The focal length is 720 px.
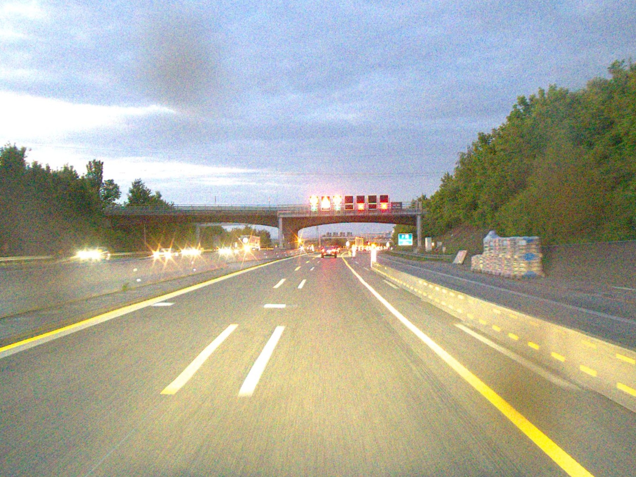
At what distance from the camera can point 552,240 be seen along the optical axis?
3888 centimetres

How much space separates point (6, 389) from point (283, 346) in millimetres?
4296

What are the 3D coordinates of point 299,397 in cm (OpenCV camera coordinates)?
(-19, 153, 727)

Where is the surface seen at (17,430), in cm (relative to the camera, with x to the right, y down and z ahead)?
(-247, 150, 596)

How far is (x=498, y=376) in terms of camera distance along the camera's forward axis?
333 inches

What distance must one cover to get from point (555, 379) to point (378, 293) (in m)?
14.6

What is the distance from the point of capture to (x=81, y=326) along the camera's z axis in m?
13.4

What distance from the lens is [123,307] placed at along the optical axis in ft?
56.6

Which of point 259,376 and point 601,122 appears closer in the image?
point 259,376

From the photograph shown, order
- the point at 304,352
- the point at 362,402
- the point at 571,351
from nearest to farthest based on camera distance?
1. the point at 362,402
2. the point at 571,351
3. the point at 304,352

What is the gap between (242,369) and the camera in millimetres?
8889

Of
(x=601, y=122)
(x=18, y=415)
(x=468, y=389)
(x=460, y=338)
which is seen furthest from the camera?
(x=601, y=122)

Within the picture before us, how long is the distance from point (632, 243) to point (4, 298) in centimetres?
1936

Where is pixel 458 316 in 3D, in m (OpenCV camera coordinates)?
(2.98, 1.58, 15.11)

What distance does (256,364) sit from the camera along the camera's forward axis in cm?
927

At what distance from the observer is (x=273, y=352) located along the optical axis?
1040cm

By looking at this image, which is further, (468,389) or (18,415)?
(468,389)

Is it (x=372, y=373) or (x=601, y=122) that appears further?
(x=601, y=122)

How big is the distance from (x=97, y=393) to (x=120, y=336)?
4733 millimetres

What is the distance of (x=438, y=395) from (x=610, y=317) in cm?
947

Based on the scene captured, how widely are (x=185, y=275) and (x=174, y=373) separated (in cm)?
2330

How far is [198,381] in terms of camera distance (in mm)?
8147

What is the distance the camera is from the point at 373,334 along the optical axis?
12443mm
